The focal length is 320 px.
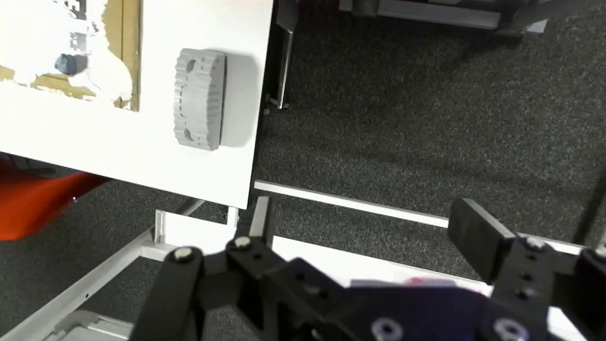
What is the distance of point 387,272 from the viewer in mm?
591

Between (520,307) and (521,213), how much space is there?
134.9cm

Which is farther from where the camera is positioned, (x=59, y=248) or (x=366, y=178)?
(x=59, y=248)

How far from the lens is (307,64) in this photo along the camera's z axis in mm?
1162

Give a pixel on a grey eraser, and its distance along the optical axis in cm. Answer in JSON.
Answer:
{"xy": [198, 99], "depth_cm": 43.1}

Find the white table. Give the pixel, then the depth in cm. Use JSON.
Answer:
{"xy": [142, 142], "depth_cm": 52.7}

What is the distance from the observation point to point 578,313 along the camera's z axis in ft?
0.351

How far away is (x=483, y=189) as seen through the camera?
3.879 ft

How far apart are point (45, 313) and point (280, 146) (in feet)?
2.988

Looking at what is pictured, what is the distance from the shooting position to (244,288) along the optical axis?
4.24 inches

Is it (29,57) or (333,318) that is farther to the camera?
(29,57)

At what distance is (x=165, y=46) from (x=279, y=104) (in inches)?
24.96

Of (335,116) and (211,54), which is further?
(335,116)

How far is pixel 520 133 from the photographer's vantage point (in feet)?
3.644

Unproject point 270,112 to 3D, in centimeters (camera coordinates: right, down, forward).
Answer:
(-10.5, -21.9, 123.3)

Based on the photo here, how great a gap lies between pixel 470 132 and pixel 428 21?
1.334 feet

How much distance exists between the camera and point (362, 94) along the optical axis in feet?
3.808

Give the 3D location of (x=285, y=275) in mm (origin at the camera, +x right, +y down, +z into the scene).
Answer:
(-4, 30, 91)

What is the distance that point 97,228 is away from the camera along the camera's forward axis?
5.066ft
